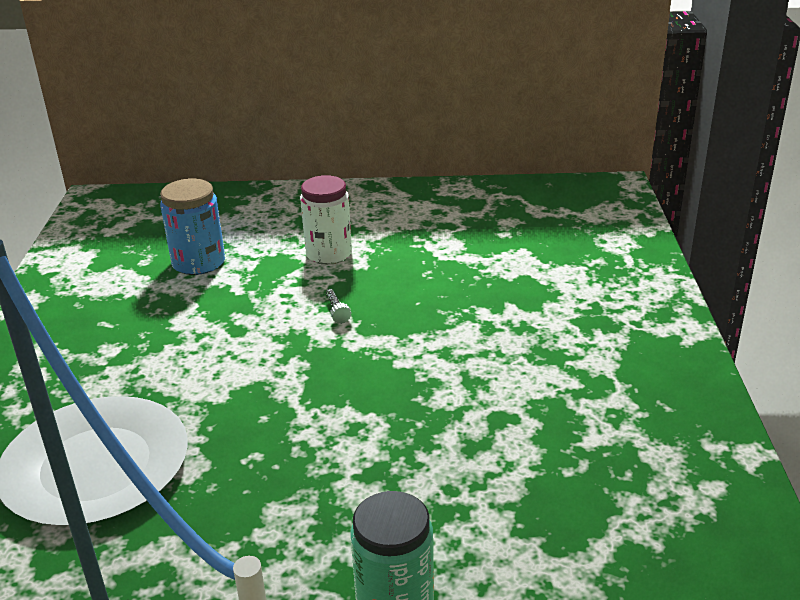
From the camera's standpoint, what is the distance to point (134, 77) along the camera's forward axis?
1.667 metres

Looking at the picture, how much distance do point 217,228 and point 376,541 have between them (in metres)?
0.739

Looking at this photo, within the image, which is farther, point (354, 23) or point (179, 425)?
point (354, 23)

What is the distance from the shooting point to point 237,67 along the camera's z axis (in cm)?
165.5

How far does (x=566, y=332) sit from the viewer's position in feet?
4.400

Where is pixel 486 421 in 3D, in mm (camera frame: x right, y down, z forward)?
(107, 150, 1188)

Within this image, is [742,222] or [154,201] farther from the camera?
[742,222]

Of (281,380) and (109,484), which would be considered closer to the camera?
(109,484)

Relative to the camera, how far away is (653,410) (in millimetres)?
1196

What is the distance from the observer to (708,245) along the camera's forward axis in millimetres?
1942

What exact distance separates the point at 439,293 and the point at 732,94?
743 mm

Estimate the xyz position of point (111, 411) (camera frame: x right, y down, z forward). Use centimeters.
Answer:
(-36.3, 14.0, 120.9)

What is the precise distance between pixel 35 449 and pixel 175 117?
0.748m

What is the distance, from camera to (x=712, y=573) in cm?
98.0

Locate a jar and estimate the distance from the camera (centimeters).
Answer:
(192,226), 144.7 centimeters

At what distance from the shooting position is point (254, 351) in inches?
52.21

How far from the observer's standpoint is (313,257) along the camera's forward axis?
150.8 centimetres

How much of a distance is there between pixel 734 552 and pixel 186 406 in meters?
0.676
